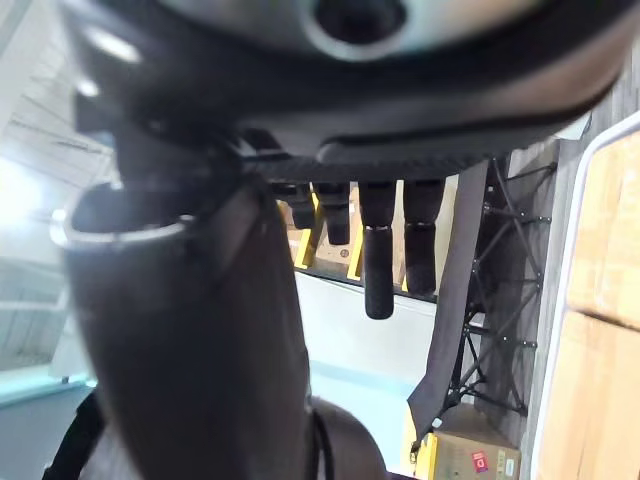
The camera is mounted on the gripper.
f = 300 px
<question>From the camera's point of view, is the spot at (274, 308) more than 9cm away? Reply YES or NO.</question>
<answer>NO</answer>
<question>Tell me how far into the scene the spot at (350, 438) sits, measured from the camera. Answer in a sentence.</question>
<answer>The distance from the camera to the spot at (350, 438) is 9.0cm.</answer>
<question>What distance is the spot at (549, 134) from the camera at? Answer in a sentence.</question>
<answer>The spot at (549, 134) has a depth from the camera of 6.1cm.</answer>
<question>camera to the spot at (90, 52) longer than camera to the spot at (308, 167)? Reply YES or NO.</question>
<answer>NO</answer>
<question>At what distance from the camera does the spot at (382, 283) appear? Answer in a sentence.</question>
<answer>The spot at (382, 283) is at a depth of 15.5cm.</answer>
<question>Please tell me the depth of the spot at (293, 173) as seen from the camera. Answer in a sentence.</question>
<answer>The picture puts the spot at (293, 173) at a depth of 7.4cm.</answer>
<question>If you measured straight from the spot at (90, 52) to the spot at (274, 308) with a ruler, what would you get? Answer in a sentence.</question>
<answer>Measured point to point, the spot at (90, 52) and the spot at (274, 308) are 5.2cm apart.</answer>
